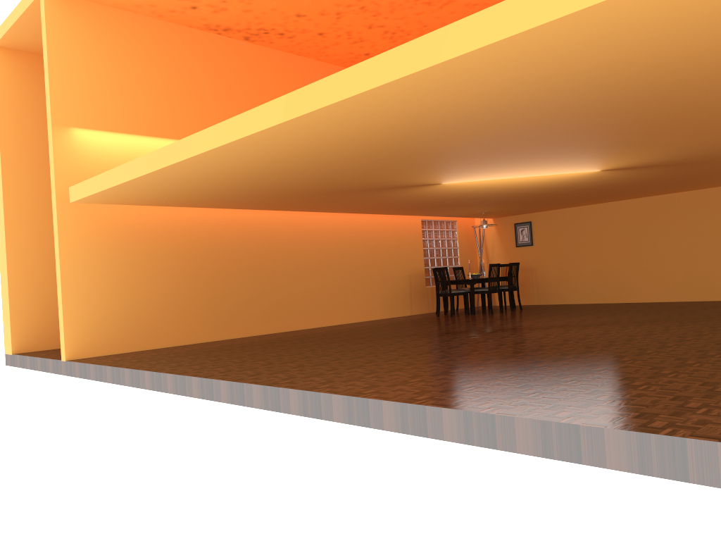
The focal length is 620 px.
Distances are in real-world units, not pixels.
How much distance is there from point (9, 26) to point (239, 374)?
20.1 ft

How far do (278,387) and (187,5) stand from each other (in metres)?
5.59

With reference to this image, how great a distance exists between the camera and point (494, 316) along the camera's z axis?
30.6 ft

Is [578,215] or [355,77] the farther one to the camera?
[578,215]

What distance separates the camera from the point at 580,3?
256cm

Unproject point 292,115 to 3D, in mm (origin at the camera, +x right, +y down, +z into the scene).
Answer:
(-428, -972, 3929)

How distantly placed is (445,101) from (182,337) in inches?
212

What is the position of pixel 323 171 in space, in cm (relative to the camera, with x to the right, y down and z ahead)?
(-35, -93, 585)

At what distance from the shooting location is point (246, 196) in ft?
23.4

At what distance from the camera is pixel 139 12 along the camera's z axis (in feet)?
25.5

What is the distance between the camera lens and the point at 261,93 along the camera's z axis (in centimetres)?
908

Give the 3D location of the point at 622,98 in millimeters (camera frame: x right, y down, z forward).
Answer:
(1678, -1097, 3994)

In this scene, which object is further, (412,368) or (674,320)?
(674,320)

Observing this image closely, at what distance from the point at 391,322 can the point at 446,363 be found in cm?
473

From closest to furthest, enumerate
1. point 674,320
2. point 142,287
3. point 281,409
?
point 281,409, point 674,320, point 142,287

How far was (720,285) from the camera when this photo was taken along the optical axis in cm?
943

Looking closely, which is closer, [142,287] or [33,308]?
[142,287]

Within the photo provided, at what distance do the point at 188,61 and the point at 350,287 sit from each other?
162 inches

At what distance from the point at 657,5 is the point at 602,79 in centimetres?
98

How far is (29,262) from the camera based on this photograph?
8.64 meters

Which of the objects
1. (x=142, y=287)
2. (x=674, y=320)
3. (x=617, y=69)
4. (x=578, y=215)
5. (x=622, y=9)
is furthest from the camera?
(x=578, y=215)

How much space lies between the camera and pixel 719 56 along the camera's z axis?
3281mm

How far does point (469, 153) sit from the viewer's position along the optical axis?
5.48 metres
